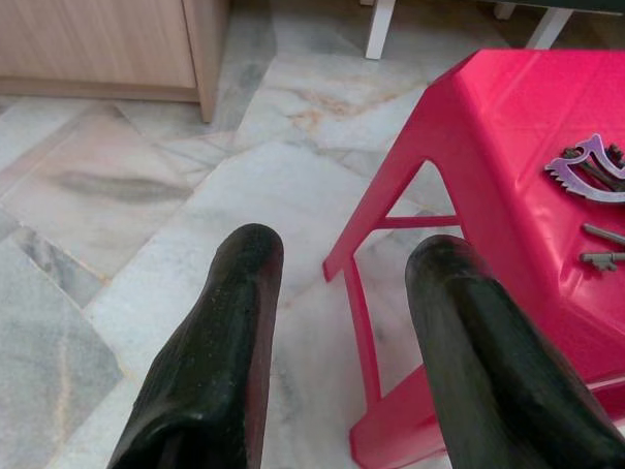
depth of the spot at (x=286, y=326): 65.8 centimeters
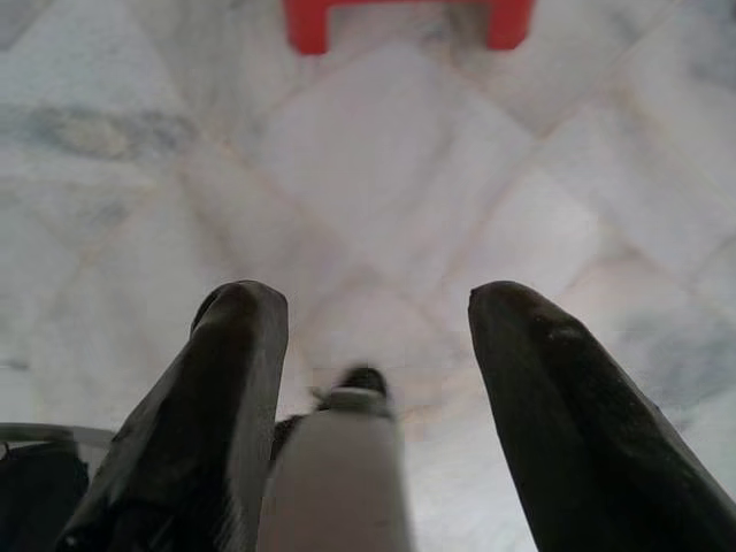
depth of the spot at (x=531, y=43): 66.0 centimeters
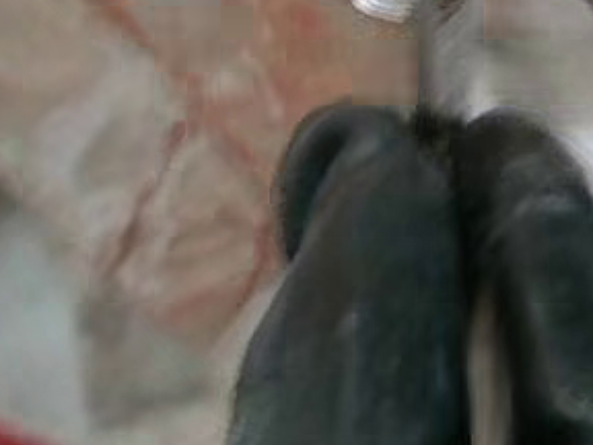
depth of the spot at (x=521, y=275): 6.4 centimeters
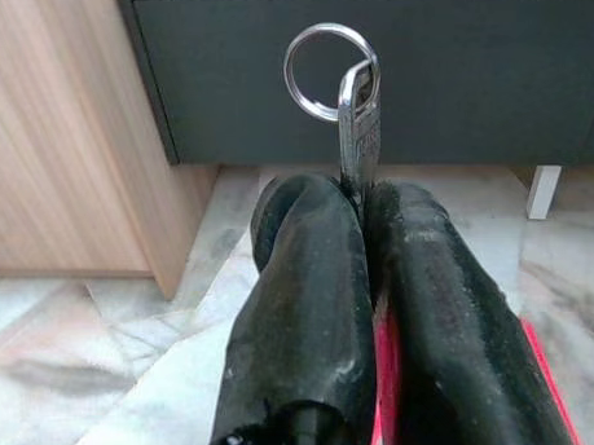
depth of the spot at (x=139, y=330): 102.0 centimeters
